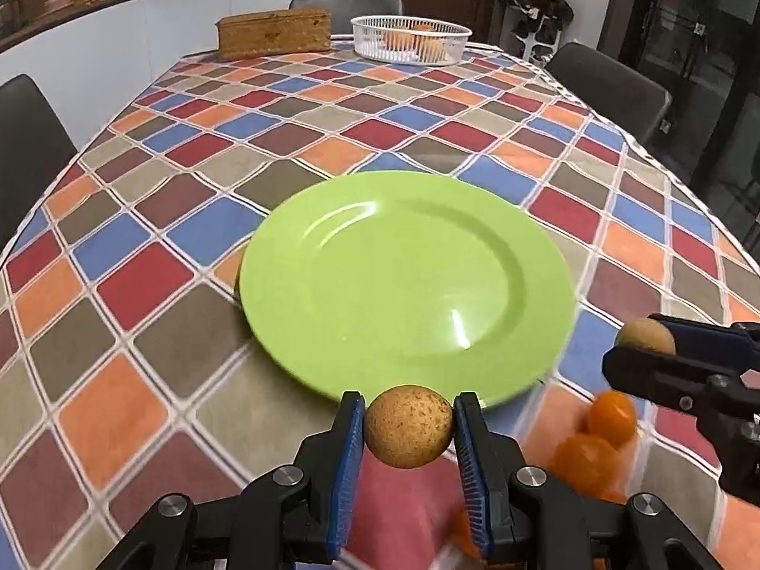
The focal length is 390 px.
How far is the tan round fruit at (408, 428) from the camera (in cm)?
11.7
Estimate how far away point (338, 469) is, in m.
0.087
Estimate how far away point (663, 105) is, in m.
0.505
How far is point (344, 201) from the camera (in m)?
0.296
